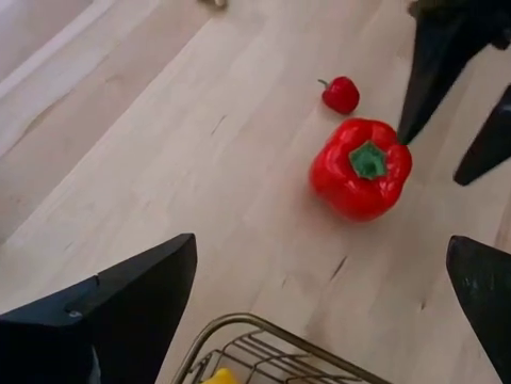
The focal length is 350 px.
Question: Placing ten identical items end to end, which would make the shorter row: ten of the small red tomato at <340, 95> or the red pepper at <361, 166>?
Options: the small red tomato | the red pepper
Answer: the small red tomato

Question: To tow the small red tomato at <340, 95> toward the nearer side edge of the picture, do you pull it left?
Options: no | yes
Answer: no

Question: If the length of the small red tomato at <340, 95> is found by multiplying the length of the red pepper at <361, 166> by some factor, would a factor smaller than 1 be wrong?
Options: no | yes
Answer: no

